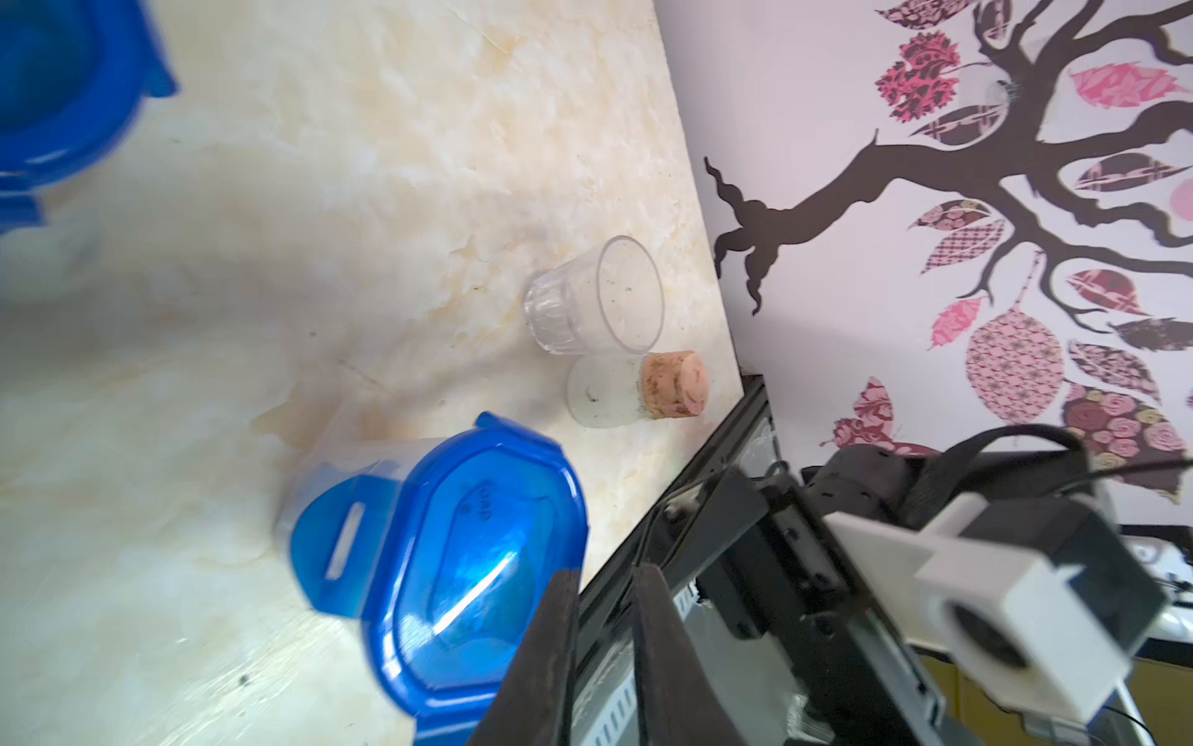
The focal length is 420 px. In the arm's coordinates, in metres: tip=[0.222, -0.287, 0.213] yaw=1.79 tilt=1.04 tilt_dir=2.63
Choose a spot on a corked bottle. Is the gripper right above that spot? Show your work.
Corked bottle: at (623, 390)
Spot straight below the gripper: (463, 555)
Offset right in the picture ≈ 0.185 m
Offset up in the picture ≈ 0.080 m
Picture right, in the arm's axes = (cos(yaw), sin(yaw)) = (cos(1.79), sin(1.79)) = (-0.217, 0.976)
Picture up, in the arm's axes = (-sin(yaw), cos(yaw)) = (-0.976, -0.217)
Move = offset right × picture right + offset up × picture up = 0.185 × (-0.217, 0.976) + 0.080 × (-0.976, -0.217) = (-0.118, 0.163) m
Target = tip + move = (0.222, -0.287) + (-0.118, 0.163) = (0.104, -0.124) m
Length of the move = √((-0.118)² + 0.163²) = 0.201 m
Lined up (within 0.02 m)? 0.201 ≥ 0.02, so no
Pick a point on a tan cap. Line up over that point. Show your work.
Tan cap: at (673, 371)
Spot straight below the gripper: (463, 555)
Offset right in the picture ≈ 0.188 m
Offset up in the picture ≈ 0.089 m
Picture right, in the arm's axes = (cos(yaw), sin(yaw)) = (cos(1.79), sin(1.79)) = (-0.217, 0.976)
Picture up, in the arm's axes = (-sin(yaw), cos(yaw)) = (-0.976, -0.217)
Move = offset right × picture right + offset up × picture up = 0.188 × (-0.217, 0.976) + 0.089 × (-0.976, -0.217) = (-0.128, 0.164) m
Target = tip + move = (0.222, -0.287) + (-0.128, 0.164) = (0.094, -0.123) m
Length of the move = √((-0.128)² + 0.164²) = 0.208 m
Lined up before moving (within 0.02 m)? 0.208 ≥ 0.02, so no
